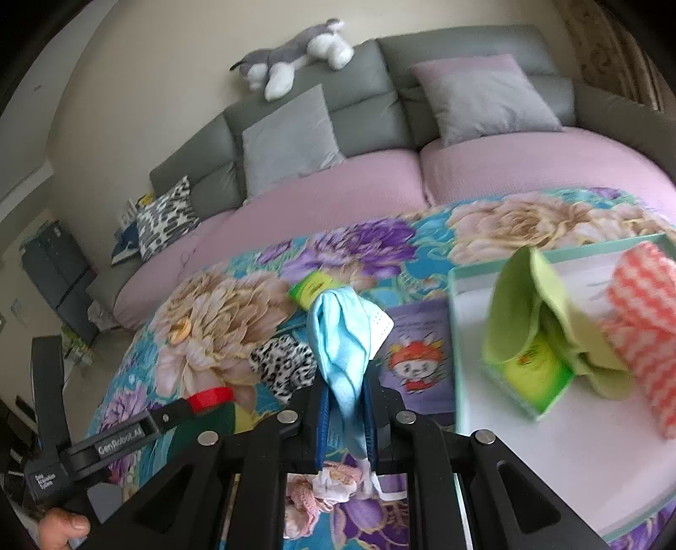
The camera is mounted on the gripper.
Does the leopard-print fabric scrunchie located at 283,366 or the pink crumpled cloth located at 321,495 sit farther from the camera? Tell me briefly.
The leopard-print fabric scrunchie, by depth.
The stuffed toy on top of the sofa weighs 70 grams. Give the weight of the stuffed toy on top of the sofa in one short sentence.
The stuffed toy weighs 70 grams.
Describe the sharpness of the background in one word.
Soft
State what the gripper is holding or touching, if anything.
The gripper is holding a shiny light blue piece of fabric.
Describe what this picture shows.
A black gripper works over a table with a floral cover holding small cloths, packets and a white tray, with a grey and pink sofa behind it.
